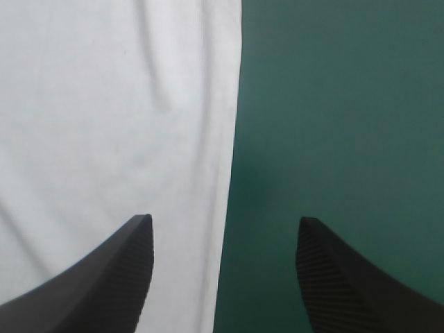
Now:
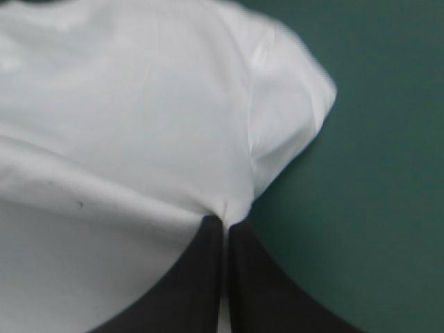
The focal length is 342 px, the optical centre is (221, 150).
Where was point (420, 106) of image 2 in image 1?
out of view
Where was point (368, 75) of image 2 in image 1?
out of view
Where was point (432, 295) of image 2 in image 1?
[406, 22]
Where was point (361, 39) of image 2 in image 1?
out of view
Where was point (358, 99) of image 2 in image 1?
out of view
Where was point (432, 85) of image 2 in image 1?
out of view
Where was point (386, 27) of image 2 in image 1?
out of view
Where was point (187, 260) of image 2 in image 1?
on the gripper
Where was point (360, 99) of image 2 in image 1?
out of view
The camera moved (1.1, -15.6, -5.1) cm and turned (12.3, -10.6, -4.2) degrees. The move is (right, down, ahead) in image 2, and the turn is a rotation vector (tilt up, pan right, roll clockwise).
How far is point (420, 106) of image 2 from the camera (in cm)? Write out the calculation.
In image 1: out of view, so can't triangulate
Depth by eye ≈ 32.2 cm
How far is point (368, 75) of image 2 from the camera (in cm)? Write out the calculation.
In image 1: out of view, so can't triangulate
Depth by eye ≈ 33.6 cm
